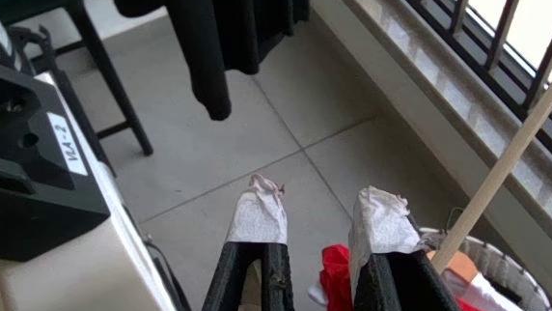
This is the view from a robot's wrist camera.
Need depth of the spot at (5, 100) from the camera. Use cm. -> The camera is 30.3 cm from the spot at (5, 100).
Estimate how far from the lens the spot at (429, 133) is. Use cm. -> 151.1 cm from the camera.
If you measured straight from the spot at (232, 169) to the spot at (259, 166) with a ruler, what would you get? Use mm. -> Roughly 72 mm.
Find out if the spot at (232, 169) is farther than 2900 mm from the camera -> no
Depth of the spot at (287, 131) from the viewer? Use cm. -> About 171.8 cm.
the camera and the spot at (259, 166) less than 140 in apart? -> yes
